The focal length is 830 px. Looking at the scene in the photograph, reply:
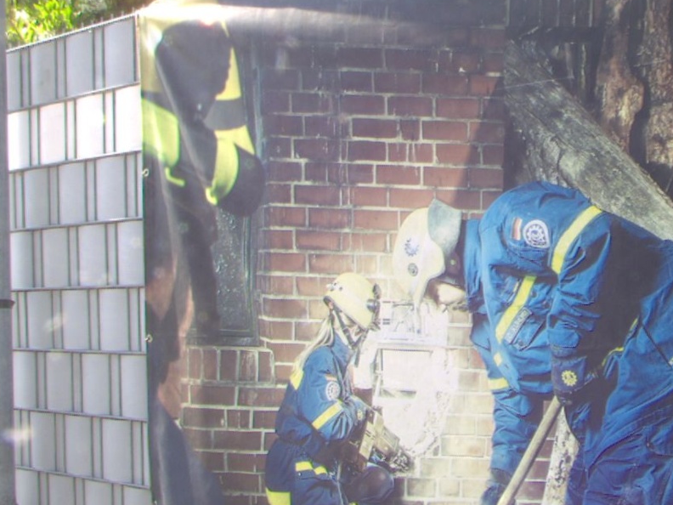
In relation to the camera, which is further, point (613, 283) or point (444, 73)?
point (444, 73)

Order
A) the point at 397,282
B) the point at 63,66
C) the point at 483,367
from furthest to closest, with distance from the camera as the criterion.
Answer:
the point at 63,66
the point at 397,282
the point at 483,367

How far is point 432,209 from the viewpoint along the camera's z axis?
2.01 meters

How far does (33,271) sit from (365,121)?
1462 millimetres

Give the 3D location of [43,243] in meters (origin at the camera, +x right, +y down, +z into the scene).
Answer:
(-0.98, -0.02, 2.99)

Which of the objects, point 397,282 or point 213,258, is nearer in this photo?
point 397,282

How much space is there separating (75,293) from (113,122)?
0.57m

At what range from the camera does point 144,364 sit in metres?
2.66

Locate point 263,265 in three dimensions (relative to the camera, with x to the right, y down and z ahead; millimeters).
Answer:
(-191, 38, 2318)

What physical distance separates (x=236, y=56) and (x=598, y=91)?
1166 mm

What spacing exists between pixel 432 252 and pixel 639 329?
599 mm

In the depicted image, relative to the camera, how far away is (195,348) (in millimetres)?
2470

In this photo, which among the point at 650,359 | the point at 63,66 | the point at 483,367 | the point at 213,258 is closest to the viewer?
the point at 650,359

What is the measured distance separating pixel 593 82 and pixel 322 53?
75 cm

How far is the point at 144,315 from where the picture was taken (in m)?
2.66

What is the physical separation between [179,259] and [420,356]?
86 cm

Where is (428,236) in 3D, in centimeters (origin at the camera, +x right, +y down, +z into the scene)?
(23, -4, 202)

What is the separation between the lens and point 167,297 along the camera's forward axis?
2.59m

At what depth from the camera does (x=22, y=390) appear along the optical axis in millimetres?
3005

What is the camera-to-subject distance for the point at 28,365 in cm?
303

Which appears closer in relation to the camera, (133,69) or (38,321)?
(133,69)

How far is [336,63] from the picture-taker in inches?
85.5

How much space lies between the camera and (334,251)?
219 centimetres
